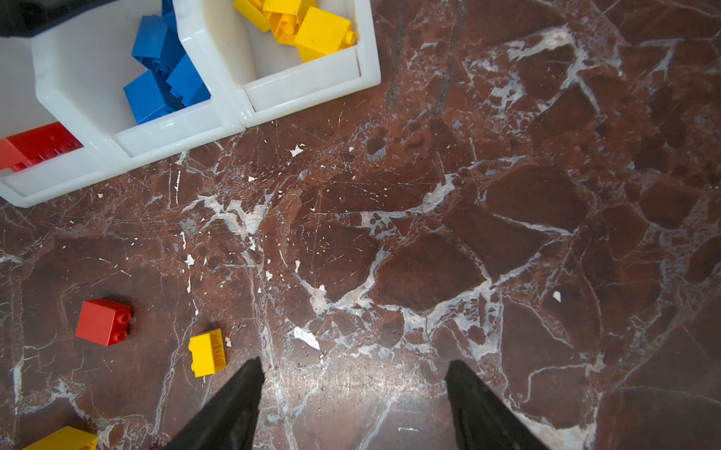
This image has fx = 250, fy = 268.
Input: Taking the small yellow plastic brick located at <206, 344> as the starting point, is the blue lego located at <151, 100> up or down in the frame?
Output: up
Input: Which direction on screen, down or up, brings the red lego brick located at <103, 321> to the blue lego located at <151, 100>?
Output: up
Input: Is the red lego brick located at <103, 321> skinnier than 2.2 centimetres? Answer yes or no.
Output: no
